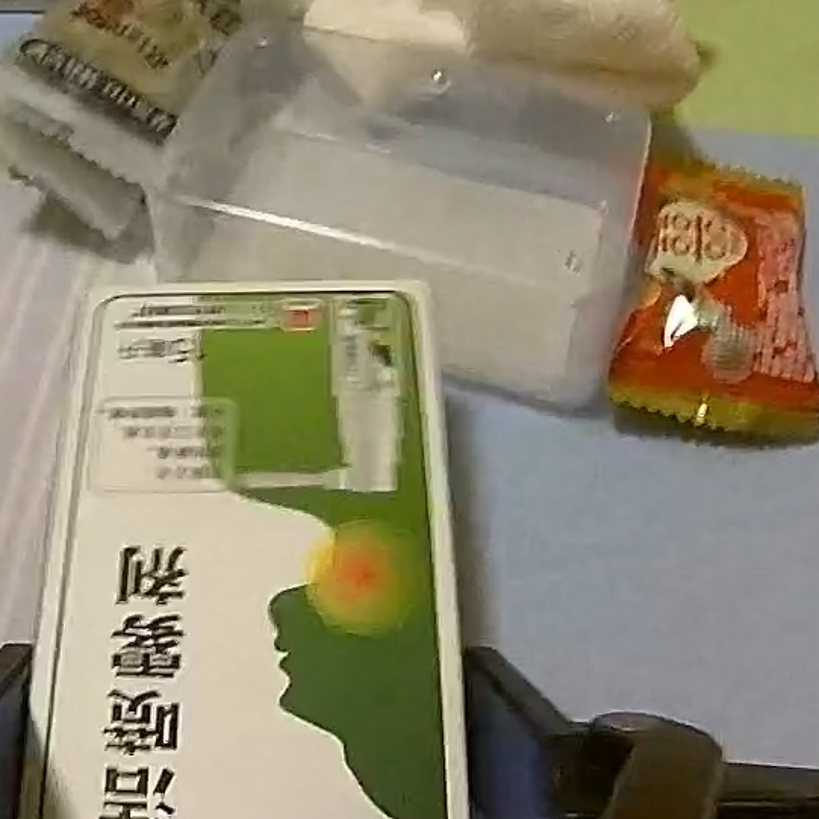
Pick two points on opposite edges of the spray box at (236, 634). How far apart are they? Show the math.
Physical span ≈ 4.8 cm
Edge pixels: (38, 640), (459, 628)
Span in pixels = √((459 − 38)² + (640 − 628)²) = 421 px
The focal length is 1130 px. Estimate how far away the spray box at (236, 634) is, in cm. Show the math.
Distance = focal length × physical span / span in pixels = 1130 × 4.8 / 421 = 12.9 cm
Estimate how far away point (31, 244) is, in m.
0.23
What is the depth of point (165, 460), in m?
0.15
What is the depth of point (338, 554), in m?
0.13
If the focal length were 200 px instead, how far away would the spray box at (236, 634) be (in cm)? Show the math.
Distance = focal length × physical span / span in pixels = 200 × 4.8 / 421 = 2.3 cm
